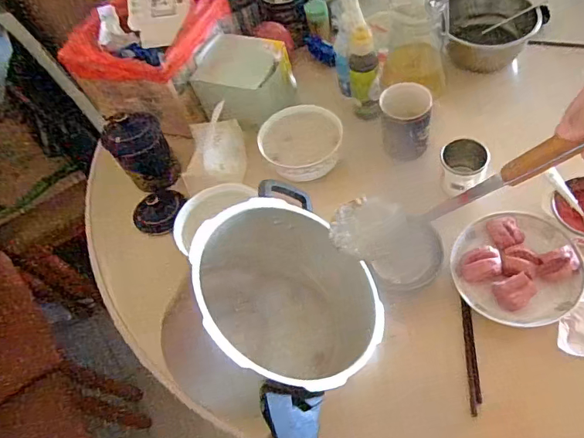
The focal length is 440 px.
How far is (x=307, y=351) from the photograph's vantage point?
61.3cm

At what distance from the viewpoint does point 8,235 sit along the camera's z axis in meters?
1.270

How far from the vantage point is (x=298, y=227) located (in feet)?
2.094

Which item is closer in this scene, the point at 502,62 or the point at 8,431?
the point at 502,62

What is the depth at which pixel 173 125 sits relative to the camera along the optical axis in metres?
0.862

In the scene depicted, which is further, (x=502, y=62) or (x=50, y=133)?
(x=50, y=133)

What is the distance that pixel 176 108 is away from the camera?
85.9cm

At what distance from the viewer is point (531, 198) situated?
0.666m

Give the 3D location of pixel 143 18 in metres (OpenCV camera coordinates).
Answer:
(-0.258, -0.360, 0.907)

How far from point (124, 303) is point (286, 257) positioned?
11.09 inches

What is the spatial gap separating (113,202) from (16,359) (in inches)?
26.77

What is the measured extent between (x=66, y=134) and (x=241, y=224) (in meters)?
0.779

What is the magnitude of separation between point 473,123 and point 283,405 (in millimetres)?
816

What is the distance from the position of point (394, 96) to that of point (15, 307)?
1118 millimetres

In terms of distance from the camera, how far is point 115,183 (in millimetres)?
860

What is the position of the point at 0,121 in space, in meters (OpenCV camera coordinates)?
(-0.634, -0.209, 1.149)

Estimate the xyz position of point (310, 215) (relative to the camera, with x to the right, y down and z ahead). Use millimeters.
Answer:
(30, -2, 586)

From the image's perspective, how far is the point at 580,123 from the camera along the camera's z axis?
12.08 inches

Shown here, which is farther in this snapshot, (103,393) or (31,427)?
(103,393)

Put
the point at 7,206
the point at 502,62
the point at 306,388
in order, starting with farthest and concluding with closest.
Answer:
1. the point at 7,206
2. the point at 502,62
3. the point at 306,388

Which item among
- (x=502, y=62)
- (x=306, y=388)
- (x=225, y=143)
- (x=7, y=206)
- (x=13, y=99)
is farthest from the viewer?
(x=7, y=206)

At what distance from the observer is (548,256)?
0.605 metres

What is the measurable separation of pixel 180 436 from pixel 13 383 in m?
0.439
